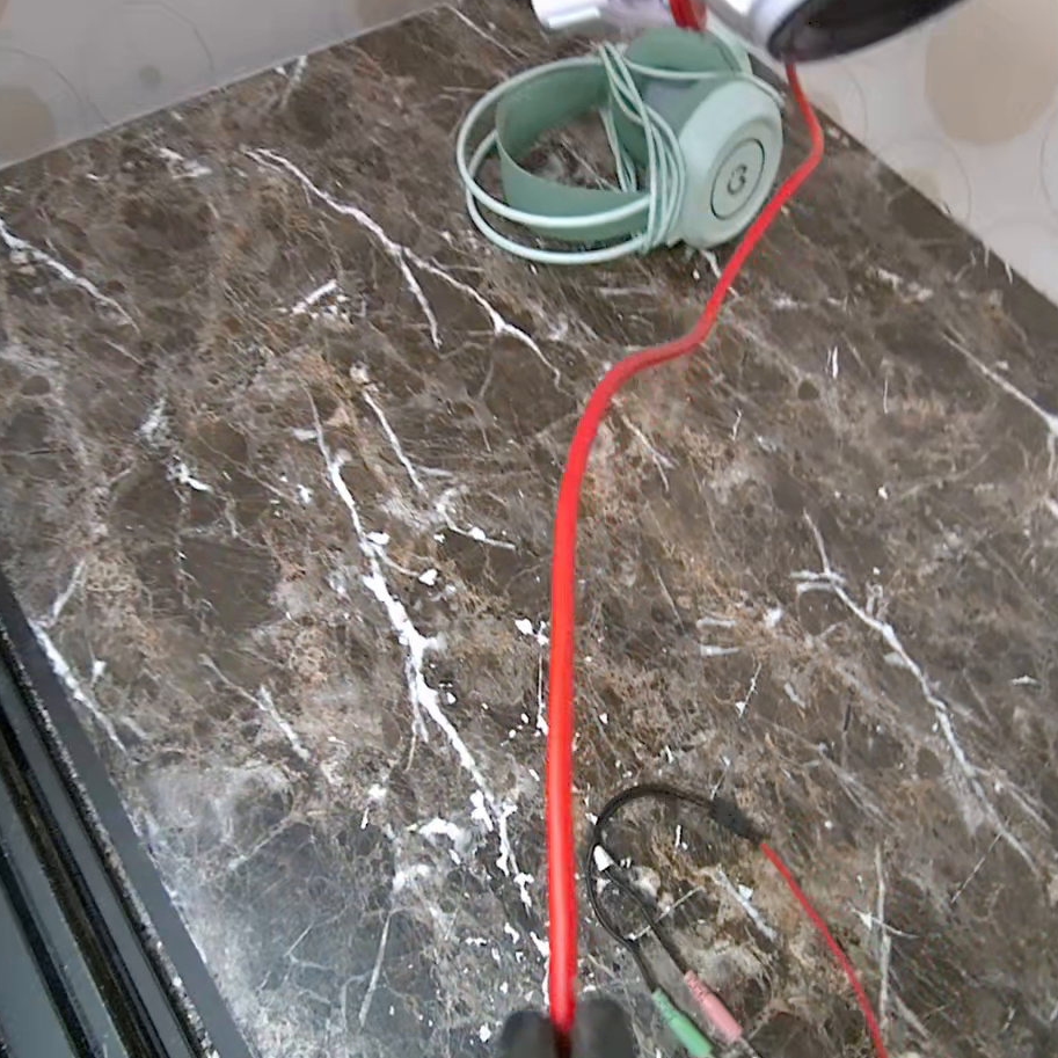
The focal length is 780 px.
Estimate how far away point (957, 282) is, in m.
0.599
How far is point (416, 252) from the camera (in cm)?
56.6
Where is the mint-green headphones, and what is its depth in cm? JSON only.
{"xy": [695, 116], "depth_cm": 51.2}
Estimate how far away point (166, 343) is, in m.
0.511
